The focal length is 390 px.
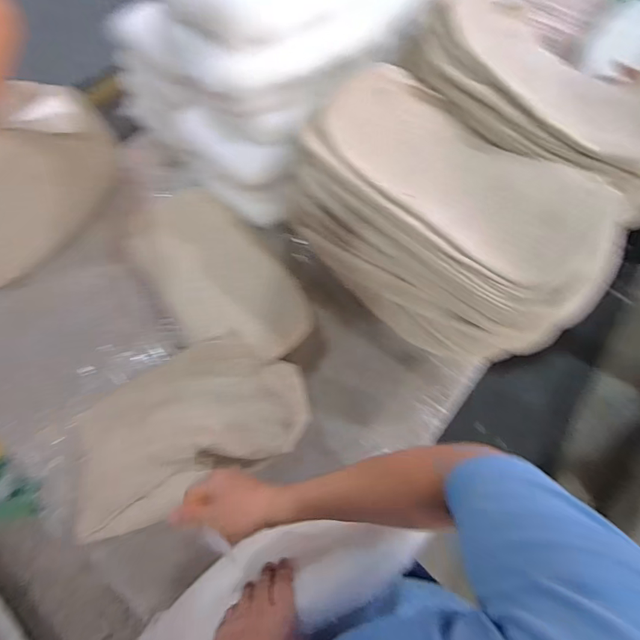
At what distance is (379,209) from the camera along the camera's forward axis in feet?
1.864

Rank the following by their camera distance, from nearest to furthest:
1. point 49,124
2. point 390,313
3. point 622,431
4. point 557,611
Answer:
point 557,611
point 390,313
point 49,124
point 622,431

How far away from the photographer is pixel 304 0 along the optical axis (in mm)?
645

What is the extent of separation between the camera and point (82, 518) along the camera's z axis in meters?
0.630

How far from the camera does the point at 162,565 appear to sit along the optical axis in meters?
0.605

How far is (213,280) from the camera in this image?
32.56 inches

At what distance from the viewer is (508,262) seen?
1.677 feet

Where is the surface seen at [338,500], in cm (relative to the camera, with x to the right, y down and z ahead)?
(2.1, 19.8, 43.0)

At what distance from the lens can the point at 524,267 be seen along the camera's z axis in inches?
20.15

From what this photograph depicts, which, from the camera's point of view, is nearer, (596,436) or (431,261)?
(431,261)

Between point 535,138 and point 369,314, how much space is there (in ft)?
1.347

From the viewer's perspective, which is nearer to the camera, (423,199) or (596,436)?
(423,199)

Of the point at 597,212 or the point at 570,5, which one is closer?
the point at 597,212

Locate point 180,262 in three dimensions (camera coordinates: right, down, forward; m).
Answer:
(-0.298, -0.122, 0.836)

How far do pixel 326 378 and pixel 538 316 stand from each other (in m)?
0.373

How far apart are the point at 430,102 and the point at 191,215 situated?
0.525 meters

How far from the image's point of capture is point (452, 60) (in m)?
0.671

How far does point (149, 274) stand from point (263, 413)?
0.412 m

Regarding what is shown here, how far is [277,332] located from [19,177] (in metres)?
0.618

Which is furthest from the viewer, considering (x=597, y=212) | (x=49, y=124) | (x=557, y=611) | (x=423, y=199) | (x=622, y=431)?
(x=622, y=431)

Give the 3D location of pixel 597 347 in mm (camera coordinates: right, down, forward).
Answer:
(1228, 121, 1737)

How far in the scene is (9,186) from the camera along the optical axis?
0.787 m

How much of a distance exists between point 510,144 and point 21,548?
70.11 inches
